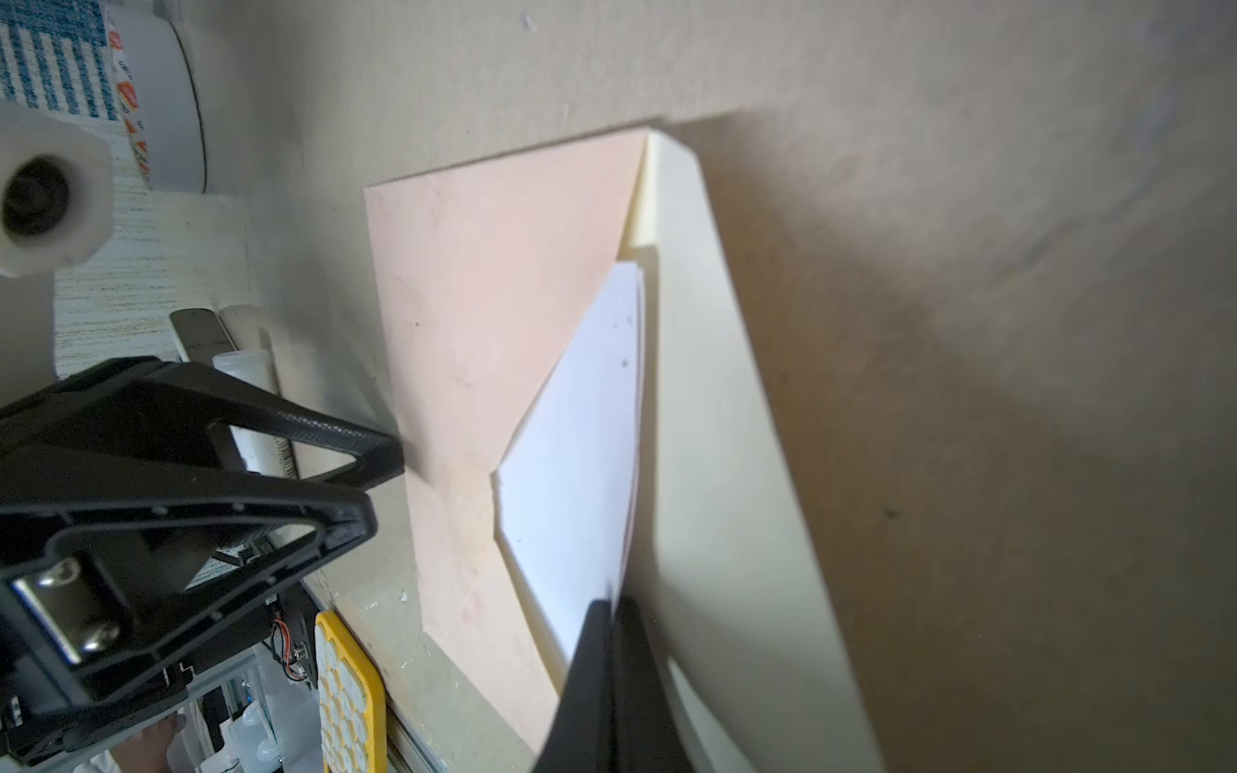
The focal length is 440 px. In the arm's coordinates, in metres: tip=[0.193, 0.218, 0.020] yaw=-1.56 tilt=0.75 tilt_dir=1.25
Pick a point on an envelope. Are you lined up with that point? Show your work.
Envelope: pixel (500, 239)
Where the gripper would land if lowered vertically: (623, 615)
Offset right in the image ≈ -0.031 m
Offset up in the image ≈ 0.077 m
Image right, in the arm's axes = (cos(yaw), sin(yaw)) = (cos(-1.56), sin(-1.56)) = (0.011, -1.000)
Image up, in the arm's axes = (-sin(yaw), cos(yaw)) = (1.000, 0.011)
Move = offset right × image right + offset up × image up = -0.031 × (0.011, -1.000) + 0.077 × (1.000, 0.011) = (0.077, 0.032) m
Goal = tip + move = (0.193, 0.218) + (0.077, 0.032) = (0.270, 0.250) m
Length of the move = √(0.077² + 0.032²) = 0.083 m
Lined up (within 0.02 m)? 0.083 ≥ 0.02, so no
